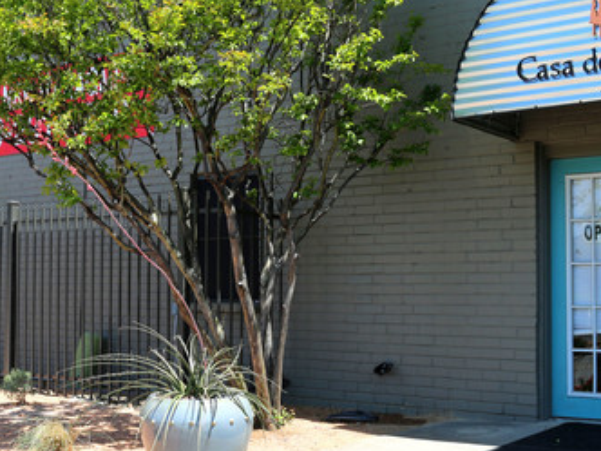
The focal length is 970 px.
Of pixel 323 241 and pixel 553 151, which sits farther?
pixel 323 241

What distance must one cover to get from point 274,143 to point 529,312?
370 cm

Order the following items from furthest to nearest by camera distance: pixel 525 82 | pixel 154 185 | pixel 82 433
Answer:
pixel 154 185 > pixel 82 433 > pixel 525 82

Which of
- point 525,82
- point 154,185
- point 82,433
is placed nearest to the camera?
point 525,82

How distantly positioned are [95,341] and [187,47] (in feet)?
18.1

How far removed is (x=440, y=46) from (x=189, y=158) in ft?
13.0

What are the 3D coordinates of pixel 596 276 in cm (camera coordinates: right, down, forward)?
(273, 47, 880)

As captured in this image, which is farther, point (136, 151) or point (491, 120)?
point (136, 151)

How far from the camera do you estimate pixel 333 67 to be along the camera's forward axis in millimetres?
8770

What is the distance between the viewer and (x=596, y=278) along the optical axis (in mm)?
8799

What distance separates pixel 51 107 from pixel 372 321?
3.99m

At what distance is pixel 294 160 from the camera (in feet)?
35.6

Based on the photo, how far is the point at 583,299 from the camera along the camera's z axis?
887 cm

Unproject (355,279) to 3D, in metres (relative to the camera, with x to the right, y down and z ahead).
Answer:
(0.60, 0.58, 10.46)

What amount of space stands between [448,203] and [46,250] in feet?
22.8

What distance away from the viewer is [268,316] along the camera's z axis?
9.51m

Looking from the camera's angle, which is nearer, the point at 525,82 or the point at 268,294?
the point at 525,82

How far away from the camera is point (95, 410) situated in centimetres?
1070

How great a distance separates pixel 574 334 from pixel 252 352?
301 centimetres

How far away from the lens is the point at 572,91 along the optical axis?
7.53m

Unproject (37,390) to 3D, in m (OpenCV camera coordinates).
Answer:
(-3.24, 2.03, 12.56)

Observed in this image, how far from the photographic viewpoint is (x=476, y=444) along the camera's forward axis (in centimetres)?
802

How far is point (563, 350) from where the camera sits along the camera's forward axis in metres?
8.96
